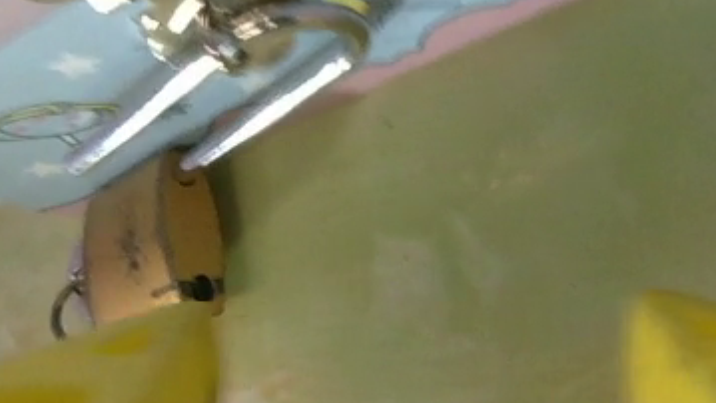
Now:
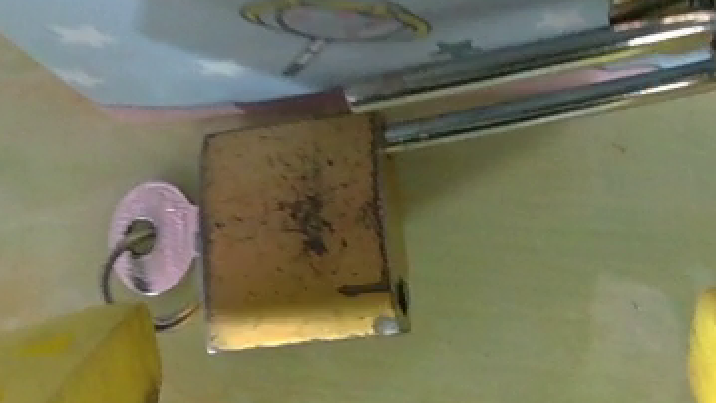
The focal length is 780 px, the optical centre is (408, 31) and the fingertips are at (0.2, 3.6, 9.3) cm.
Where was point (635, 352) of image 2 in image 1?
[407, 297]
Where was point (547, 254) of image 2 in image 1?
[338, 230]
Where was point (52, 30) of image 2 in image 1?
out of view
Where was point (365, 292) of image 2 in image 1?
[164, 291]
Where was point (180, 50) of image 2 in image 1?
[0, 168]
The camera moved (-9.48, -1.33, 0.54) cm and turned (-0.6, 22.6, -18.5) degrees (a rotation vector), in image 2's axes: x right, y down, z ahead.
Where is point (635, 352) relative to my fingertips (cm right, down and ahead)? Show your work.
In image 1: (407, 297)
Lens distortion: small
Without the rotation = (407, 297) rotated by (0.6, -22.6, 18.5) degrees = (-8, 247)
Disparity in x = -8 − 635 = -643 px
Pixels from centre = -8 − 408 = -416 px
Depth = (focal length × move right − pixels from centre × move ahead) ÷ disparity = (780 × (-9.48) − (-416) × 0.54) ÷ (-643) = (-7394.4 − (-224.64)) ÷ (-643) = -7169.76 ÷ (-643) = 11.2 cm
Right of the camera = (x − centre x) × depth ÷ focal length = (635 − 408) × 11.2 ÷ 780 = 3.3 cm
Down from the camera = (y − centre y) × depth ÷ focal length = (352 − 31) × 11.2 ÷ 780 = 4.6 cm
From the fingertips = (right, down, depth) − fingertips = (3.3, 4.6, 11.2) − (0.2, 3.6, 9.3) = (3.1, 1.0, 1.9) cm
Is that point where the fingertips would close? maybe
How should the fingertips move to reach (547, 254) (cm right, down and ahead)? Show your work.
In image 1: (338, 230)
Lens distortion: small
Without the rotation = (338, 230) rotated by (0.6, -22.6, 18.5) degrees = (-67, 158)
Disparity in x = -67 − 547 = -614 px
Pixels from centre = -67 − 408 = -475 px
Depth = (focal length × move right − pixels from centre × move ahead) ÷ disparity = (780 × (-9.48) − (-475) × 0.54) ÷ (-614) = (-7394.4 − (-256.5)) ÷ (-614) = -7137.9 ÷ (-614) = 11.6 cm
Right of the camera = (x − centre x) × depth ÷ focal length = (547 − 408) × 11.6 ÷ 780 = 2.1 cm
Down from the camera = (y − centre y) × depth ÷ focal length = (254 − 31) × 11.6 ÷ 780 = 3.3 cm
From the fingertips = (right, down, depth) − fingertips = (2.1, 3.3, 11.6) − (0.2, 3.6, 9.3) = (1.9, -0.3, 2.3) cm
Is that point where the fingertips would close? no
